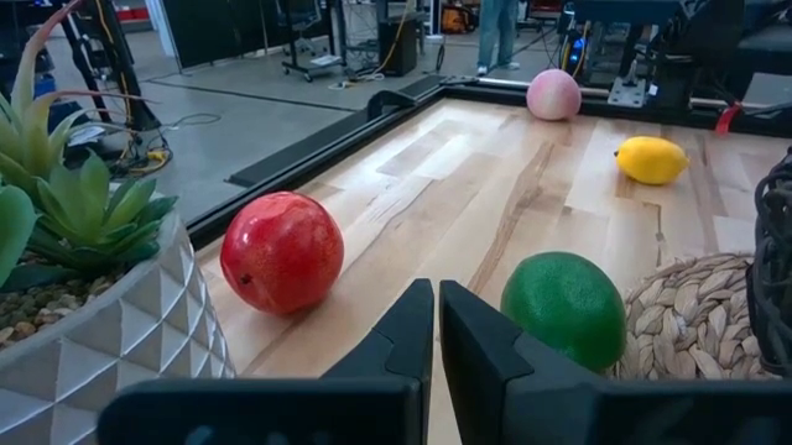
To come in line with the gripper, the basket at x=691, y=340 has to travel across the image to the left.
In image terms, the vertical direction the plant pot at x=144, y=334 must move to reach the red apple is up.
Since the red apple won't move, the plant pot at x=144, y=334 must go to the right in the image to meet it.
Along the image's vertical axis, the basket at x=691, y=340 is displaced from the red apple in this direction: down.
